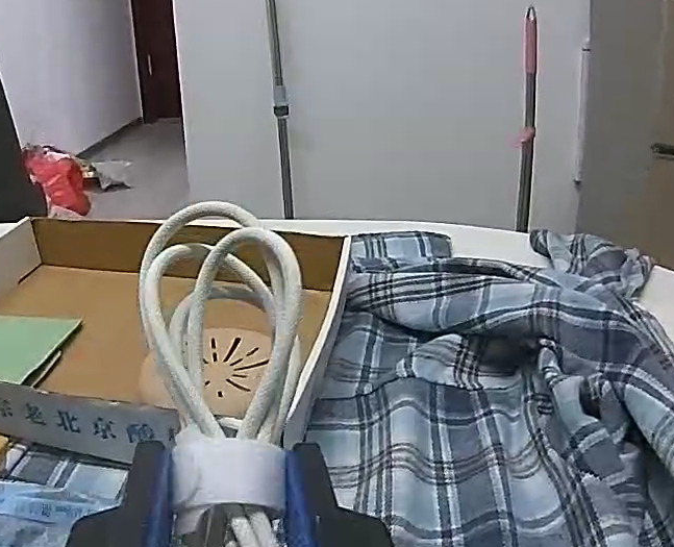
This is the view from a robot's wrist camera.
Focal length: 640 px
The depth of pixel 444,49 is 136 centimeters.
When pixel 552,175 and pixel 401,406 are compared by distance to the camera, the closer is pixel 401,406.
Pixel 343,146 sits 148 centimeters from the camera.
The distance from the camera to pixel 10,239 is 41 centimeters.
